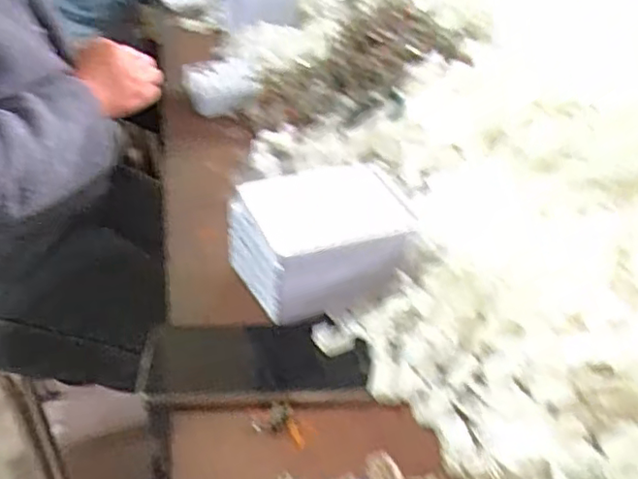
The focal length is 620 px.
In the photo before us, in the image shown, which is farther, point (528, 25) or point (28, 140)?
point (528, 25)

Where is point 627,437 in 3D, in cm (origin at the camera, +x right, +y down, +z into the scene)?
(18.8, 12.0, 37.8)

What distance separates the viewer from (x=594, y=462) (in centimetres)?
37.8

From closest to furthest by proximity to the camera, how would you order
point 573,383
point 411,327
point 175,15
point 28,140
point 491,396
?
point 573,383 → point 491,396 → point 411,327 → point 28,140 → point 175,15

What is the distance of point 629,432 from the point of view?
379mm

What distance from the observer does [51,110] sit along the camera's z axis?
0.707 m

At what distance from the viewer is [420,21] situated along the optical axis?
0.886m

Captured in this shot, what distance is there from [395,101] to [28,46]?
1.429ft

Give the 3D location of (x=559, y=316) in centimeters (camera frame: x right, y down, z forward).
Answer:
(16.4, 5.3, 42.4)

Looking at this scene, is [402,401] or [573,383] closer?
[573,383]

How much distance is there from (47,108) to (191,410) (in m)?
0.439

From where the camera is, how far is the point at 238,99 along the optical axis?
912 mm

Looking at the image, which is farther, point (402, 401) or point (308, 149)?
point (308, 149)

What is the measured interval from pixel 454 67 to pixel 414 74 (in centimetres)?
6.5

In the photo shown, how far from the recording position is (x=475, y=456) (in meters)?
0.404

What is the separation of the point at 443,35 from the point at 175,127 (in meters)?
0.420

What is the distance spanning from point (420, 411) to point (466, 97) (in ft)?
1.914

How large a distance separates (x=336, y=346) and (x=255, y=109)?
0.522m

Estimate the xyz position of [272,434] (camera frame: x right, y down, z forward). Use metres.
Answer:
(-0.031, 0.131, 0.418)

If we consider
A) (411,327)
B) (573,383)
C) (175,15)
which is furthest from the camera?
(175,15)

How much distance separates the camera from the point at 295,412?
43.1 cm

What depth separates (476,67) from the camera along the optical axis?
881 millimetres

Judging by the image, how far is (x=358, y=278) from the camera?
515 mm
